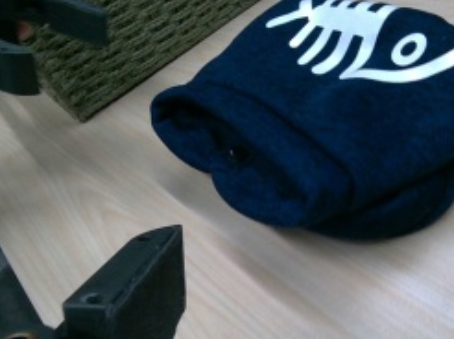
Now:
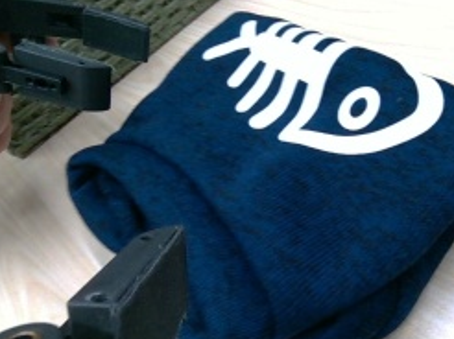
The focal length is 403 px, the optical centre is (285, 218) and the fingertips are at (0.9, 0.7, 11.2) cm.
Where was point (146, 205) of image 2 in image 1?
[235, 119]
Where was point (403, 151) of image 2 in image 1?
[448, 75]
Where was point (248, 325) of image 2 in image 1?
[335, 185]
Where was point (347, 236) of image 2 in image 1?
[406, 134]
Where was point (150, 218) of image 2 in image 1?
[239, 128]
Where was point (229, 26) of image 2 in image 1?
[288, 3]
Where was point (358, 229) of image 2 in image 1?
[414, 129]
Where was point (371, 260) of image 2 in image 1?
[429, 144]
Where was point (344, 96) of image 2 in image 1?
[395, 42]
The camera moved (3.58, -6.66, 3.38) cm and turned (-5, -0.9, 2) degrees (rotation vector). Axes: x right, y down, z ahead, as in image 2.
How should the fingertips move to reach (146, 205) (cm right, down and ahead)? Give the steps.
Match in image 1: (235, 119)
Lens distortion: small
Corrected for the turn = (235, 119) rotated by (5, 0.9, -2) degrees = (236, 83)
Parallax in y = 83 - 205 = -122 px
Pixels from centre = 83 - 218 = -135 px
Depth = (focal length * move down - pixels from centre * move ahead) / parallax = (403 * (-6.66) - (-135) * 3.38) / (-122) = (-2683.98 - (-456.3)) / (-122) = -2227.68 / (-122) = 18.3 cm
Right of the camera = (x - centre x) * depth / focal length = (146 - 285) * 18.3 / 403 = -6.3 cm
Down from the camera = (y - centre y) * depth / focal length = (205 - 218) * 18.3 / 403 = -0.6 cm
Offset = (right, down, depth) - fingertips = (-6.3, -0.6, 18.3) - (0.9, 0.7, 11.2) = (-7.2, -1.3, 7.1) cm
Between the fingers? no
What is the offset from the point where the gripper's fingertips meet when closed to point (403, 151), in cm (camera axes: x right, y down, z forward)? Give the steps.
Match in image 1: (448, 75)
Lens distortion: small
Corrected for the turn = (448, 75) rotated by (5, 0.9, -2) degrees = (456, 27)
Parallax in y = 27 - 151 = -124 px
Pixels from centre = 27 - 218 = -191 px
Depth = (focal length * move down - pixels from centre * move ahead) / parallax = (403 * (-6.66) - (-191) * 3.38) / (-124) = (-2683.98 - (-645.58)) / (-124) = -2038.4 / (-124) = 16.4 cm
Right of the camera = (x - centre x) * depth / focal length = (403 - 285) * 16.4 / 403 = 4.8 cm
Down from the camera = (y - centre y) * depth / focal length = (151 - 218) * 16.4 / 403 = -2.7 cm
Offset = (right, down, depth) - fingertips = (4.8, -2.7, 16.4) - (0.9, 0.7, 11.2) = (3.9, -3.4, 5.2) cm
Between the fingers? no
